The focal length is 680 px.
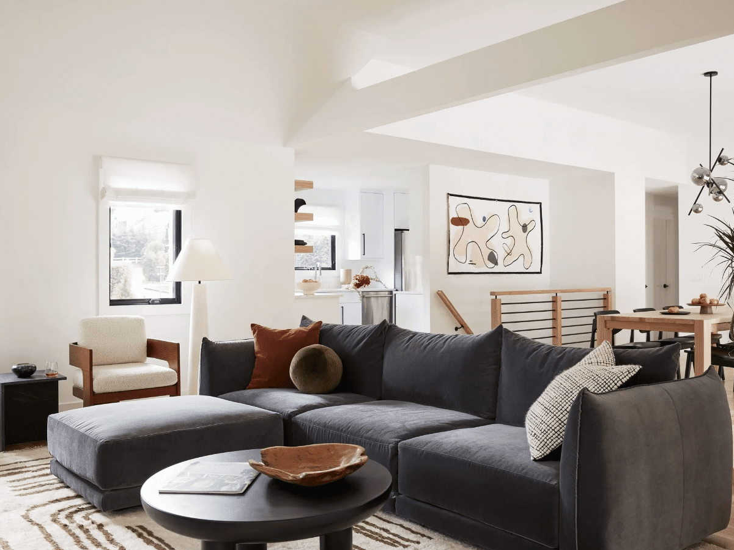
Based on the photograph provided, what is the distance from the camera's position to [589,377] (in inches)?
101

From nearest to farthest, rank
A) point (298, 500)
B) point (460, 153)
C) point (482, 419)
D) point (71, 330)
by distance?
1. point (298, 500)
2. point (482, 419)
3. point (71, 330)
4. point (460, 153)

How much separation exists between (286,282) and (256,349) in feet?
7.53

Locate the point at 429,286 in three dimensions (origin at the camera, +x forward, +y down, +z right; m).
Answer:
(7.78, 0.13, 0.71)

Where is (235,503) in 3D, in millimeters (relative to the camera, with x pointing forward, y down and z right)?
(2047, 694, -399)

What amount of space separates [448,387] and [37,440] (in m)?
2.73

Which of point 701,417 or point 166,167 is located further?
point 166,167

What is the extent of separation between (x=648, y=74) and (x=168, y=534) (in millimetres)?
5665

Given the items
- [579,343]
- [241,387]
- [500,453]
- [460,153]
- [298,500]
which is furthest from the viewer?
[579,343]

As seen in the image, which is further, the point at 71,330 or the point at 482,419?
the point at 71,330

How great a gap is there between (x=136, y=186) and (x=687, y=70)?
4971 millimetres

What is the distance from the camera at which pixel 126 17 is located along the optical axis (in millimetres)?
4521

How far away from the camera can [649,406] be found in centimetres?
240

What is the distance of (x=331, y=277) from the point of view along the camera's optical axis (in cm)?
980

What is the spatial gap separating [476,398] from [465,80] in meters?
2.42

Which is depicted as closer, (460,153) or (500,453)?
(500,453)

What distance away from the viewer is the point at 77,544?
2668 mm

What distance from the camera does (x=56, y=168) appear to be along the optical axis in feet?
17.3

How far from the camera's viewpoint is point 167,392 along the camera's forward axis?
4768mm

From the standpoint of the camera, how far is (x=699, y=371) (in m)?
5.00

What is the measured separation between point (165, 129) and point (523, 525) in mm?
4658

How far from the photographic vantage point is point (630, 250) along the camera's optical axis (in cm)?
865

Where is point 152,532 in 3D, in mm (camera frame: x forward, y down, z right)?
(2794, 1070, -891)
